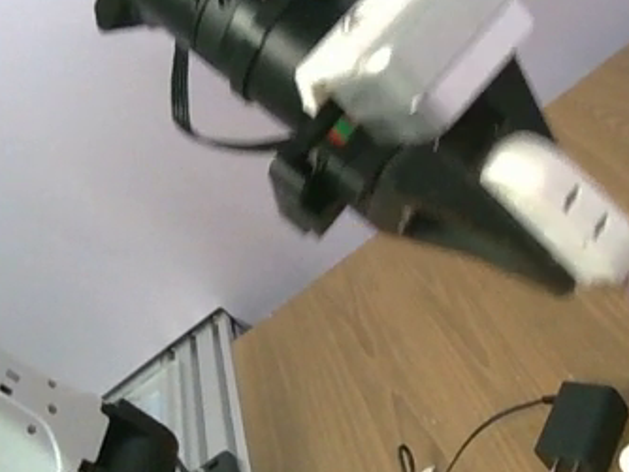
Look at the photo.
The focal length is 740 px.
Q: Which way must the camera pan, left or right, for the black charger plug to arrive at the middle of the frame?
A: right
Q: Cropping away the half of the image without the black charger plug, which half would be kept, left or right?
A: right
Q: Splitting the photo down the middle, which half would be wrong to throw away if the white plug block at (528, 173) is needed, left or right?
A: right
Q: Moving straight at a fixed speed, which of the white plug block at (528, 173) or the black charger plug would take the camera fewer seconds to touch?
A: the white plug block
